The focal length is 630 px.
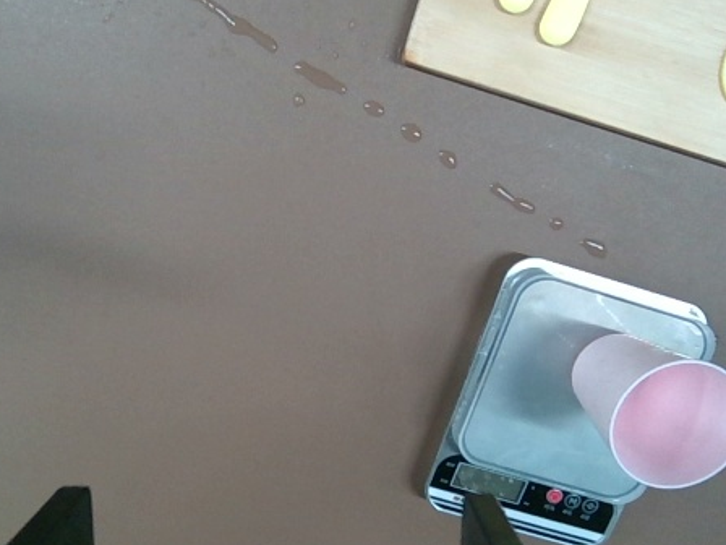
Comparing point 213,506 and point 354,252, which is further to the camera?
point 213,506

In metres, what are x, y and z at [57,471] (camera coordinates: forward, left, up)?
(0.479, 0.244, -0.158)

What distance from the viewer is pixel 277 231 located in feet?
1.456

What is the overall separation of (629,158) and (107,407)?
0.420 meters

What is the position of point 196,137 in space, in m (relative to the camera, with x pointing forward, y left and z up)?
(0.427, 0.115, 0.093)

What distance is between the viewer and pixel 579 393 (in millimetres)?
412

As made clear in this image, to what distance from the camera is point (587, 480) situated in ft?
1.504

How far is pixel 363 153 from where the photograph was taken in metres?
0.434

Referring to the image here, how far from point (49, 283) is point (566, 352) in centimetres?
37.1

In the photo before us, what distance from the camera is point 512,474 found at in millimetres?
456

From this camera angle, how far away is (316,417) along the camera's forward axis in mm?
476

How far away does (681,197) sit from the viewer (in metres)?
0.449

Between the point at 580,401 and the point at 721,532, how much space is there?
0.215m

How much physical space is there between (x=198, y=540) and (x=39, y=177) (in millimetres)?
309

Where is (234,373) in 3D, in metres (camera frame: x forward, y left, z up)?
(0.466, 0.097, -0.076)

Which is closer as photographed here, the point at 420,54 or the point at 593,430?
the point at 420,54

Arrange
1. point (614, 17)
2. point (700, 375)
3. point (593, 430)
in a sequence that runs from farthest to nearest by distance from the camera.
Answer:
point (593, 430) → point (614, 17) → point (700, 375)

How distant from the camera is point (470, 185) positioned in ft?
1.450

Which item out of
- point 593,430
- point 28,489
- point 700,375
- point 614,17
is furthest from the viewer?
point 28,489

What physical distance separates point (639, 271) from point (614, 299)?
0.044 m

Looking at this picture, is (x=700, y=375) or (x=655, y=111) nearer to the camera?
(x=700, y=375)

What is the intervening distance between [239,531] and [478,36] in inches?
16.05

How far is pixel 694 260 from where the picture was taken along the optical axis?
459 mm
